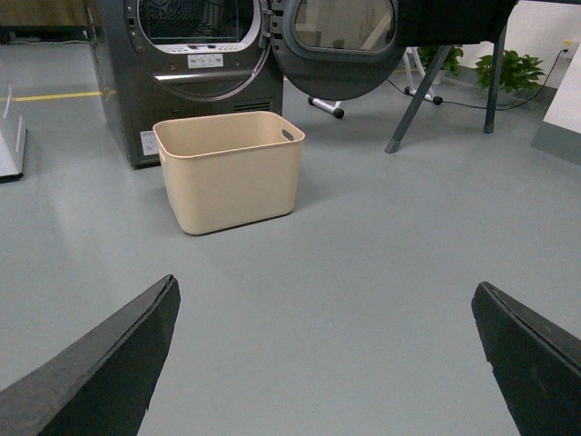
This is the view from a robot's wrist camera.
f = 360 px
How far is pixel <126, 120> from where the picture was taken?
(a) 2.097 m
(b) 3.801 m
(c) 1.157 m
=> c
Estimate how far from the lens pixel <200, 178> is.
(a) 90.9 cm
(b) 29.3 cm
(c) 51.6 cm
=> a
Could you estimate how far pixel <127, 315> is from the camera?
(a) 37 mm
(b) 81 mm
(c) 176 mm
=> b
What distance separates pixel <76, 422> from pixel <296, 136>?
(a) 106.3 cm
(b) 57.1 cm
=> a
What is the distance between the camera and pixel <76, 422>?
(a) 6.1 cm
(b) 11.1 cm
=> a
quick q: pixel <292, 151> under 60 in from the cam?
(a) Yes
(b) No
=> a
